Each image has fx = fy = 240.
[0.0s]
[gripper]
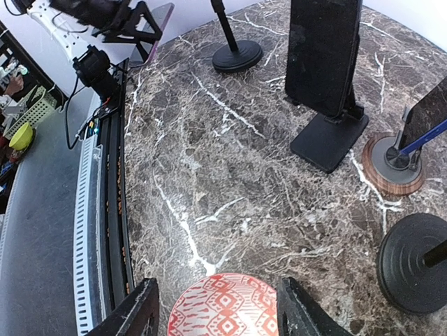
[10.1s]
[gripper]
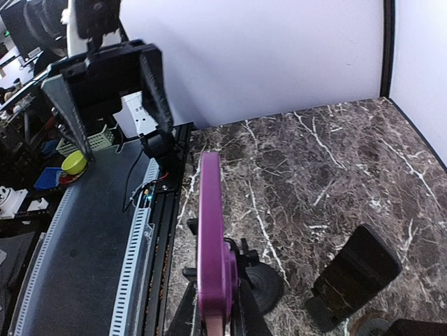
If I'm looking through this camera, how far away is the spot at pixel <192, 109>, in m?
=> 0.811 m
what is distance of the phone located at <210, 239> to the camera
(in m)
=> 0.068 m
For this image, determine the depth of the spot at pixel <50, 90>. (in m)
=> 0.155 m
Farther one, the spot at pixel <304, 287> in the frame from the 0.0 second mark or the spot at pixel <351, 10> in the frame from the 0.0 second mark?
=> the spot at pixel <304, 287> in the frame from the 0.0 second mark
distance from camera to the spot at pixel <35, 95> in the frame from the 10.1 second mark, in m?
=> 2.546 m
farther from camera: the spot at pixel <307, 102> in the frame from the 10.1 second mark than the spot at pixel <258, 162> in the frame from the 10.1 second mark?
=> yes
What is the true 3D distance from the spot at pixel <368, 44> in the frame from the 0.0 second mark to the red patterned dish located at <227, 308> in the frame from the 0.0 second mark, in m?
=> 0.528 m
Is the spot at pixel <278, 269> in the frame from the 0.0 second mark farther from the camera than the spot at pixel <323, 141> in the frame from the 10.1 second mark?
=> no
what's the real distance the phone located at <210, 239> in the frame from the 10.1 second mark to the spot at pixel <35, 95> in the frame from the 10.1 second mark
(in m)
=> 3.658 m
